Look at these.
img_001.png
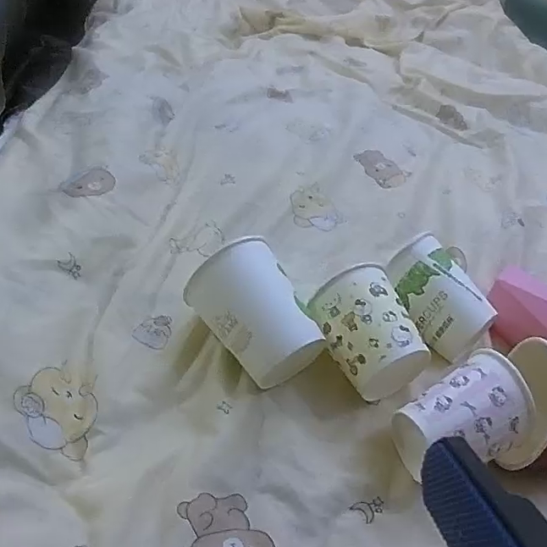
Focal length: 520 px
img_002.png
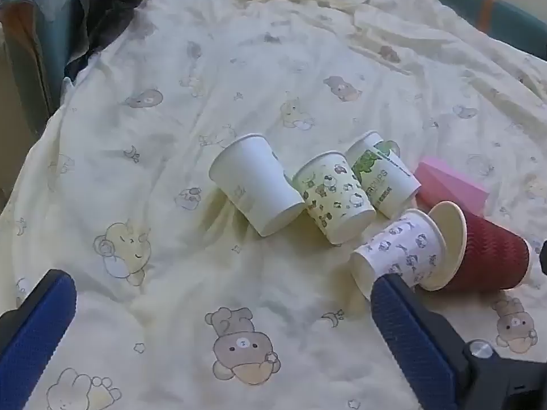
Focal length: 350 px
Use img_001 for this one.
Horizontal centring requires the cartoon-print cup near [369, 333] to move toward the left.
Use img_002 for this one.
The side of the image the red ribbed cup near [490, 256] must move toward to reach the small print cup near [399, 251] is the left.
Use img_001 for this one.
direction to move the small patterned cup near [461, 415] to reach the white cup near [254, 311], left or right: left
